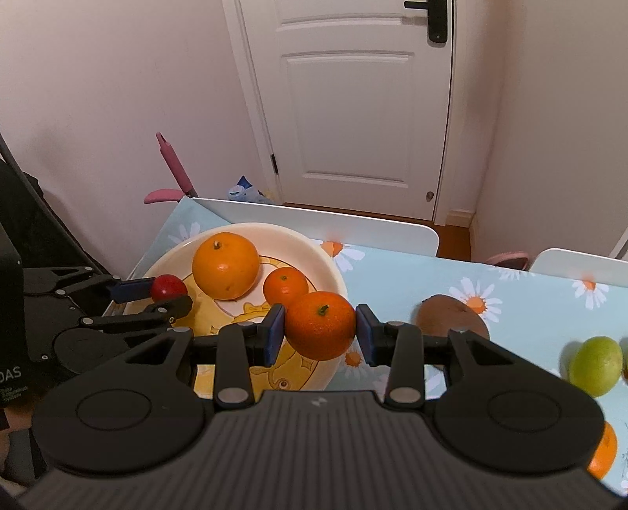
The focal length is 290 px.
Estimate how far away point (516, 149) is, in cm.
68.3
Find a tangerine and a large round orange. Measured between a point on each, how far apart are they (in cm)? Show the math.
Tangerine: pixel (284, 284), depth ≈ 22.6 cm
Large round orange: pixel (225, 264), depth ≈ 22.9 cm
Gap in the image plane ≈ 5.1 cm
Depth gap = 22.9 − 22.6 = 0.3 cm
Distance = √(gap in the image plane² + depth gap²) = √(5.1² + 0.3²) = 5.1 cm
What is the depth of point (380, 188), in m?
1.295
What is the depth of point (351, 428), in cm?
4.7
